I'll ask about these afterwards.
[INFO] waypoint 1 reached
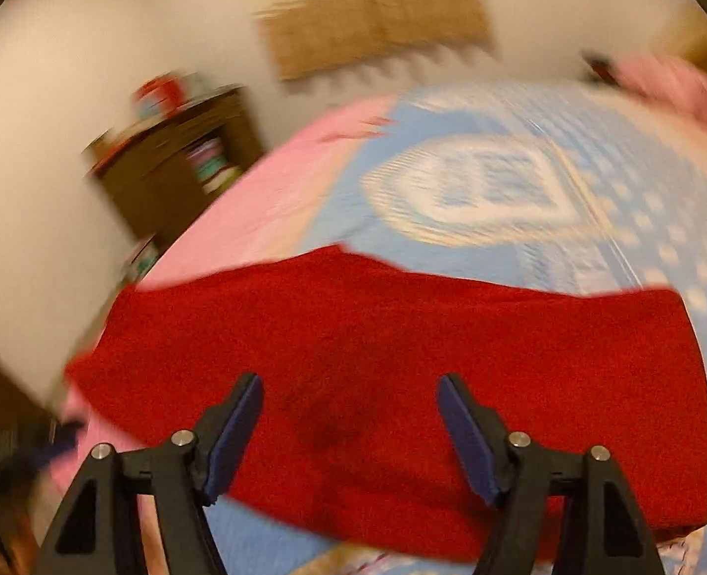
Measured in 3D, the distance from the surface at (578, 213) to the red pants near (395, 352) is 30.6 centimeters.
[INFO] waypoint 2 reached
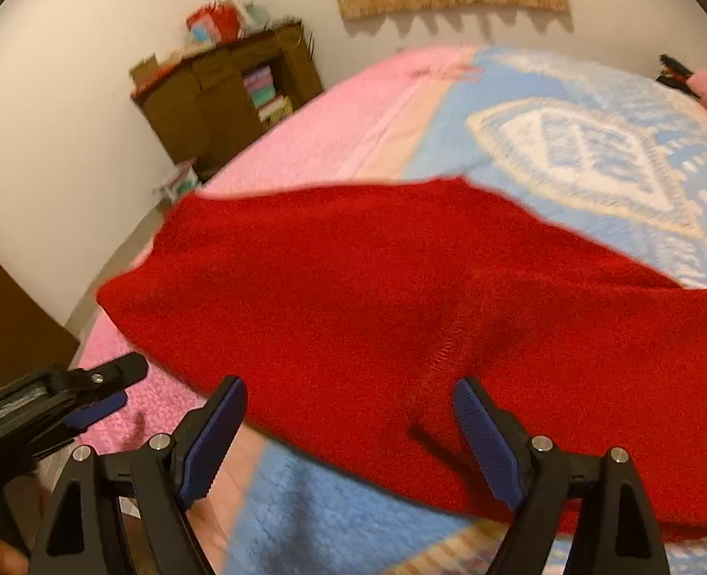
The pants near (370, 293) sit 19.6 centimeters from the camera.
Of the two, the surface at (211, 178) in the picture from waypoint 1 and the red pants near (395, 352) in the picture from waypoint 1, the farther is the surface at (211, 178) in the picture from waypoint 1.
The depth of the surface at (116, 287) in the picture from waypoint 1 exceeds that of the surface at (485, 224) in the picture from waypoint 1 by 117.8 centimeters.
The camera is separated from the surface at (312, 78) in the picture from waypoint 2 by 187.9 centimeters.
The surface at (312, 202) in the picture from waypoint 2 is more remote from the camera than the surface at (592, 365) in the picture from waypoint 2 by 13.8 centimeters.
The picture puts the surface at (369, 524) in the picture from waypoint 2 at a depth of 13.0 centimeters.
